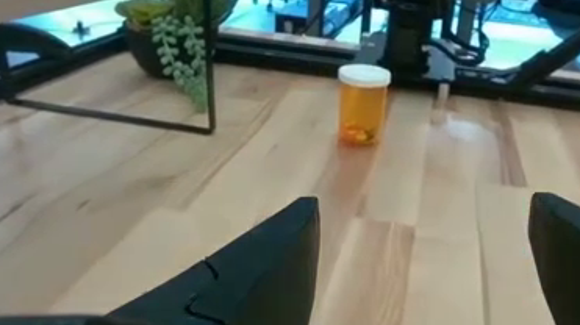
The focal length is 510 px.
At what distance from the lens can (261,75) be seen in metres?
0.623

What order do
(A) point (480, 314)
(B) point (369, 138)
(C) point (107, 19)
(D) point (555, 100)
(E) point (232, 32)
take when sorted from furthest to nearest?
(E) point (232, 32) → (C) point (107, 19) → (D) point (555, 100) → (B) point (369, 138) → (A) point (480, 314)

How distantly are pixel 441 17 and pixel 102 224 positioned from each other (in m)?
0.440

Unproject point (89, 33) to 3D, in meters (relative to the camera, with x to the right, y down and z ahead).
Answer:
(-0.233, -0.154, 0.638)

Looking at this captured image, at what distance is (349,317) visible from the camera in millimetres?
270

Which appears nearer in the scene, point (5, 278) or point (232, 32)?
point (5, 278)

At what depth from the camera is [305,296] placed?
95 millimetres

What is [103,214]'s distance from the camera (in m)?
0.355

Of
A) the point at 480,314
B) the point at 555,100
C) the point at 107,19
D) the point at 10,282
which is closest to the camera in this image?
the point at 480,314

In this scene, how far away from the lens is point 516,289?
28.7cm

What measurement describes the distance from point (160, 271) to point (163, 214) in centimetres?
5.8

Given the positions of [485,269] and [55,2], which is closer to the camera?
[55,2]

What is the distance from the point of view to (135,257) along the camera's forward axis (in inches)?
12.48

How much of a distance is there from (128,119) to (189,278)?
1.453 feet

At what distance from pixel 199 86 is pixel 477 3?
4.935 feet

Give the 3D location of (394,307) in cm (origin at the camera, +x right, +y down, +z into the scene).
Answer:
(5.8, 7.9, 27.7)

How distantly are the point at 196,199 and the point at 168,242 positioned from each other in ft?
0.168

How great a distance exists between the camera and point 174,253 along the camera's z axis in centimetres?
32.0

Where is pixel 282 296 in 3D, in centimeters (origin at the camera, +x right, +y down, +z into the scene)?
(-0.1, 2.1, 8.2)

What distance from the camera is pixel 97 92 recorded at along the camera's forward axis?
552 millimetres

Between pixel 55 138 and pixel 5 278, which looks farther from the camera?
pixel 55 138

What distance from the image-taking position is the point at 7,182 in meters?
0.390

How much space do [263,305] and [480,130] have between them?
0.469 metres
